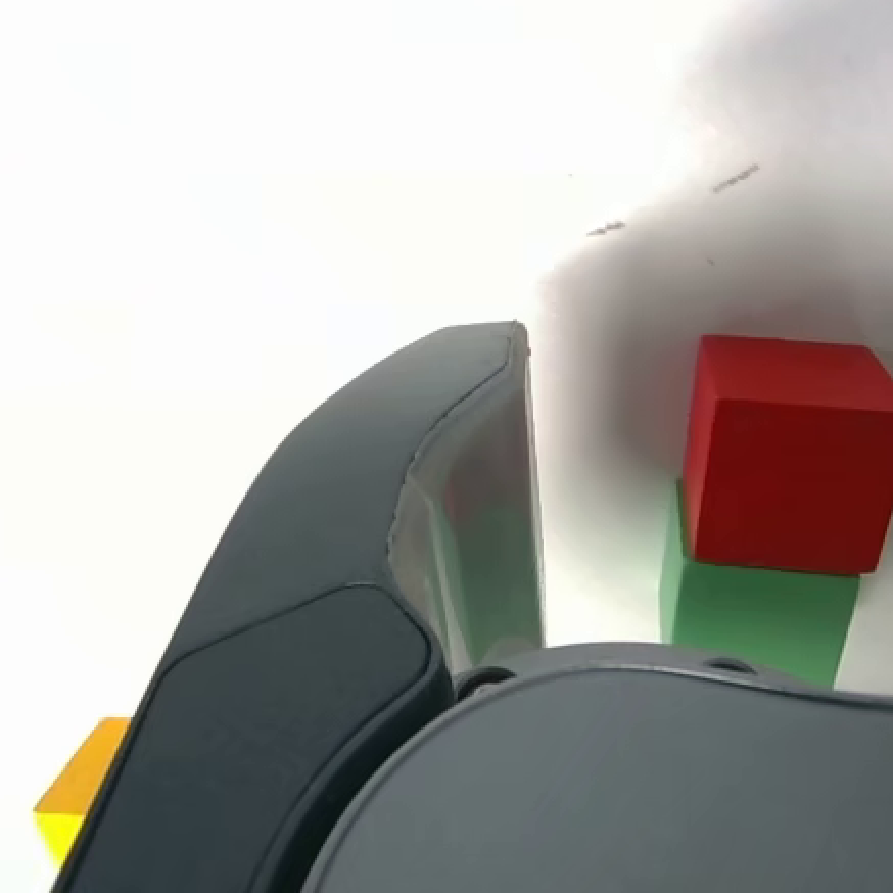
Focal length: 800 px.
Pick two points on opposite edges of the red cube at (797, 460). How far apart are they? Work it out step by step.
Physical size ≈ 5.3 cm
Edges: (787, 569), (809, 344)
Apparent size = sqrt((809 - 787)^2 + (569 - 344)^2) = 226 px
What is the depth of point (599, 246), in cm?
19.1
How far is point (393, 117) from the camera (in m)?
0.185
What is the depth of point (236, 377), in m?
0.220
